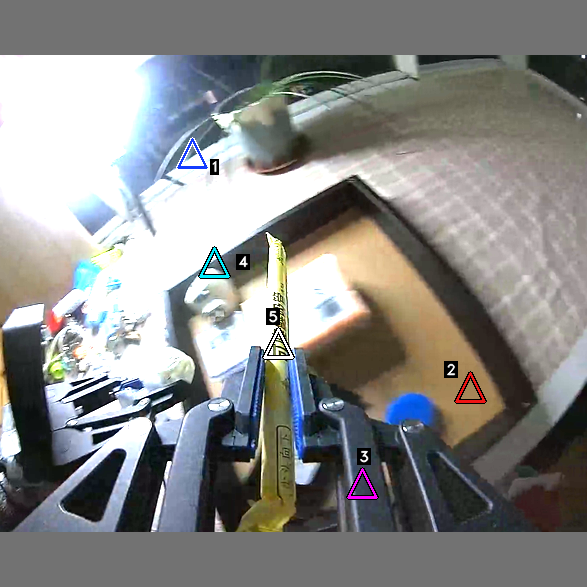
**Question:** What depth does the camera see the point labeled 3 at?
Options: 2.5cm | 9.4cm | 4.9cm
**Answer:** 4.9cm

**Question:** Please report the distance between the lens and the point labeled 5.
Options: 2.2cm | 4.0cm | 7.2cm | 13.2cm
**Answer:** 13.2cm

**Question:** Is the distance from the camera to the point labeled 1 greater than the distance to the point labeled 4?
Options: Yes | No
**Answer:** Yes

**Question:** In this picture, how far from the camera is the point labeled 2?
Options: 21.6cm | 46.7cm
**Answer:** 21.6cm

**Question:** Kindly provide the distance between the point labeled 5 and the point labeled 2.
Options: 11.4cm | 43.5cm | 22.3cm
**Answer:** 22.3cm

